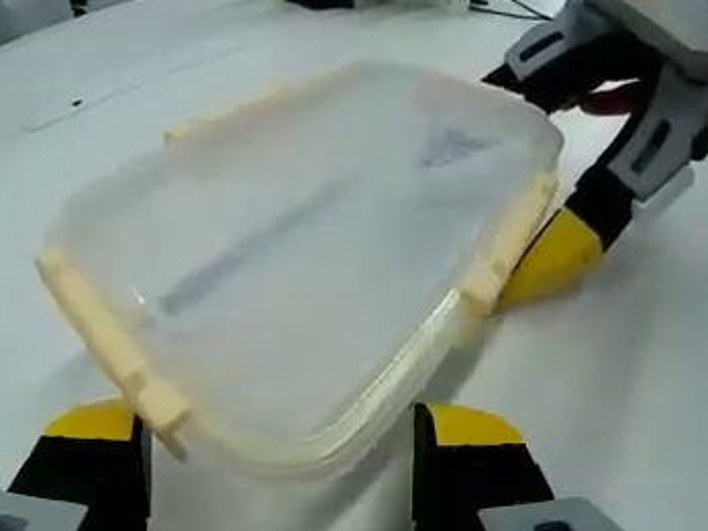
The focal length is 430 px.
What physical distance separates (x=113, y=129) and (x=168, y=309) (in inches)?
8.30

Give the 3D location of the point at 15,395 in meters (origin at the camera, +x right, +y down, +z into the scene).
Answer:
(-0.132, 0.059, 0.129)

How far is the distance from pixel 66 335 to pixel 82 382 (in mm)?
28

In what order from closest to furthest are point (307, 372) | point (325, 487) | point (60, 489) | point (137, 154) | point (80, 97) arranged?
point (60, 489), point (325, 487), point (307, 372), point (137, 154), point (80, 97)

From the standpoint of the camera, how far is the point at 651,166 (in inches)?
5.37

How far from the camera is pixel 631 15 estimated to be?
12.5cm

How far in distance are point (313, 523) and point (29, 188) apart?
0.265m

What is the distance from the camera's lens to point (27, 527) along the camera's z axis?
44 millimetres

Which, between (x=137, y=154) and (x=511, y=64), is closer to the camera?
(x=511, y=64)

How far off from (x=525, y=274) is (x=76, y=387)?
0.181 metres

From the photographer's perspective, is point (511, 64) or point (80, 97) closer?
point (511, 64)

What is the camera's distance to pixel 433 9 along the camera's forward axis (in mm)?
625

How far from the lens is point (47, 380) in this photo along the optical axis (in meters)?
0.138

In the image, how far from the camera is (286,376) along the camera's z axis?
145 mm

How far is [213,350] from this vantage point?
148 mm

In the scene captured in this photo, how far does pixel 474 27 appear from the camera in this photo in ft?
1.782

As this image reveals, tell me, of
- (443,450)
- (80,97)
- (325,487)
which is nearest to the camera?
(443,450)

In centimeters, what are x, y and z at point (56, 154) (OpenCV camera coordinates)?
(-22.1, -7.8, 25.8)

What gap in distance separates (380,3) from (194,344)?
683mm

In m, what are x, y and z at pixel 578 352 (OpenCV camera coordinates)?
(0.097, 0.039, 0.166)

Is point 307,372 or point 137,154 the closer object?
point 307,372

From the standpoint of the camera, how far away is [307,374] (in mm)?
146

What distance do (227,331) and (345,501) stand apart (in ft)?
0.246
